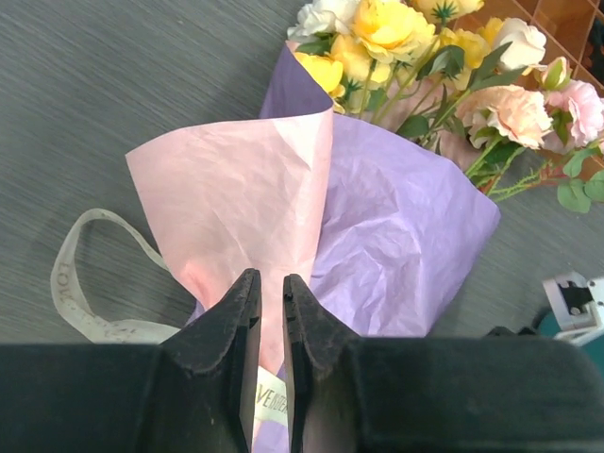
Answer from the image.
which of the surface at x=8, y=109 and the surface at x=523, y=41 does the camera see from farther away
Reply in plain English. The surface at x=523, y=41 is further.
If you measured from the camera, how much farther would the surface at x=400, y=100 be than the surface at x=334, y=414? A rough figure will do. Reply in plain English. The surface at x=400, y=100 is farther by 0.35 meters.
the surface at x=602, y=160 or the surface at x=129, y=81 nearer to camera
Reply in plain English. That's the surface at x=129, y=81.
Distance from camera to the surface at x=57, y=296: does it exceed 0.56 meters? No.
